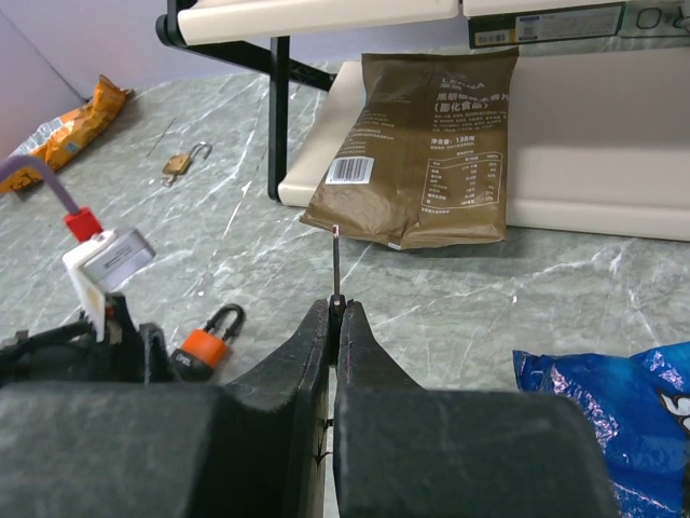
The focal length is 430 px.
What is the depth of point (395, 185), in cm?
41.9
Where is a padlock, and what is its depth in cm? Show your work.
Position in the image: (202, 351)
Edges: (196, 329), (225, 355)
Apparent size = sqrt((225 - 196)^2 + (355 - 329)^2) = 39 px
Actual size: about 4.0 cm
Distance = focal length * actual size / apparent size = 430 * 4.0 / 39 = 44.1 cm
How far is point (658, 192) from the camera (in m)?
0.364
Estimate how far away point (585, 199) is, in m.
0.380
